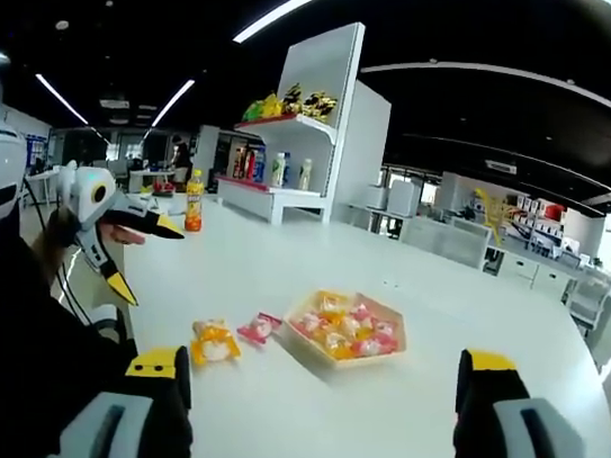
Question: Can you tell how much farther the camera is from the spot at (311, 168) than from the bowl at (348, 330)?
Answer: 93.5 centimetres behind.

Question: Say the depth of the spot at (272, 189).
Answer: Roughly 106.4 centimetres from the viewpoint.

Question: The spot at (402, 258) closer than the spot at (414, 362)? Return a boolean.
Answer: false

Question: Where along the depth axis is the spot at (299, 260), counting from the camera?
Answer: Looks like 70.1 centimetres.

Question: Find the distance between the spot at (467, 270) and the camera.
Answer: Approximately 85.0 centimetres.

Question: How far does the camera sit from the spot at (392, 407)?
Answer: The camera is 21.8 centimetres from the spot at (392, 407).

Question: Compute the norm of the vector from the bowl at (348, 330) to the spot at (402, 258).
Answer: Best guess: 62.5 centimetres.

